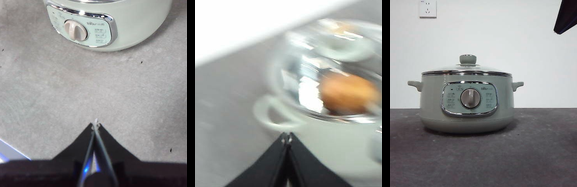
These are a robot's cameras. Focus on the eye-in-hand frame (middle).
> Work out which of the spot at [358, 157] and the spot at [244, 109] is closer to the camera.
The spot at [358, 157]
> how far away is the potato seen at [348, 93] from the camera in this shot
393 millimeters
> depth of the spot at [289, 162]
108 millimeters
> I'd like the distance from the camera to the spot at [293, 182].
100 millimeters
> Estimate how far from the lens the spot at [216, 14] is.
704 millimeters
> From this vantage point, how far off is the spot at [356, 116]?
306 millimeters
